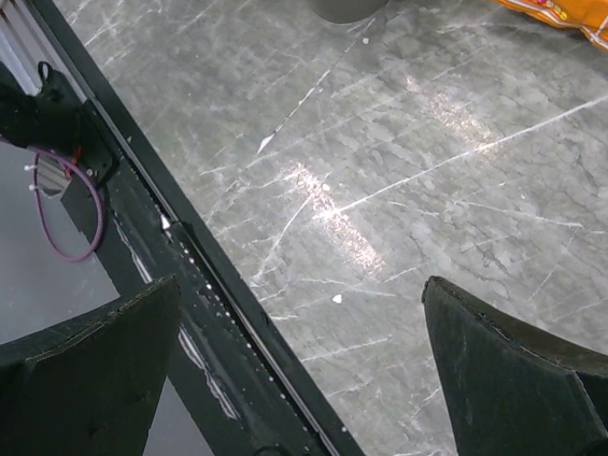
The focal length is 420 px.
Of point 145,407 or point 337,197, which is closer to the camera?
point 145,407

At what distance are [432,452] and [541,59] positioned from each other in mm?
334

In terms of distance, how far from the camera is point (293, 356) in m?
0.423

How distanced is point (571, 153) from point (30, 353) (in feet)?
1.164

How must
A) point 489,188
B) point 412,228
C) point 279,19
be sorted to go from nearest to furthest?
point 489,188
point 412,228
point 279,19

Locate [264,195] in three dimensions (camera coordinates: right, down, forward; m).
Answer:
(-0.041, -0.034, 0.444)

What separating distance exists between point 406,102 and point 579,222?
0.564 ft

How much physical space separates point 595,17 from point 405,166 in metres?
0.167

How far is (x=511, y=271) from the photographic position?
330 mm

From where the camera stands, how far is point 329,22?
417mm

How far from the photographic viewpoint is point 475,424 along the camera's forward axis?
102mm

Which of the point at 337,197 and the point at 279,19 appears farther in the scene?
the point at 279,19

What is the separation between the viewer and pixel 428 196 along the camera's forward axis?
14.32 inches

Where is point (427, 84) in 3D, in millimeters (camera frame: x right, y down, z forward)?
(109, -126, 369)

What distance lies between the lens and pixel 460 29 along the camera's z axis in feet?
1.173

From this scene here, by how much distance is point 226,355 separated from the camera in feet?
1.493

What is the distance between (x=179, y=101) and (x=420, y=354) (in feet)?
1.276

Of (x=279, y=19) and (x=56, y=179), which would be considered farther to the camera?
(x=56, y=179)

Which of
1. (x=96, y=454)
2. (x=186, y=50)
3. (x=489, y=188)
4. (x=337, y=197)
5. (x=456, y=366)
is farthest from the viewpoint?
(x=186, y=50)

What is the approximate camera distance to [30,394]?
74 mm

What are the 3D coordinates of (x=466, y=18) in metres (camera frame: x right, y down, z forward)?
(0.138, -0.178, 0.355)

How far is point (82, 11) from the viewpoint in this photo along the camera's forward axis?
60.7 centimetres

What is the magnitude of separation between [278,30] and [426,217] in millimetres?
253
